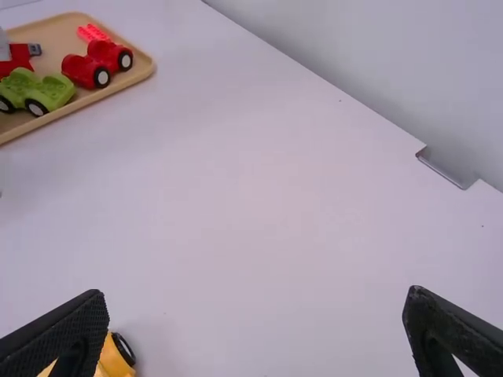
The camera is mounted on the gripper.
Question: If I rotate the picture 270 degrees clockwise, is the gripper below or above the black wheel at 34,106?
Answer: above

Question: Once the photo is flipped left to right, which side of the frame holds the black wheel at 34,106, left or right?
Answer: right

Question: To hold on to the dark wheel at 102,75 with a single half-width crop, which side should I cut away, right or left?
Answer: right

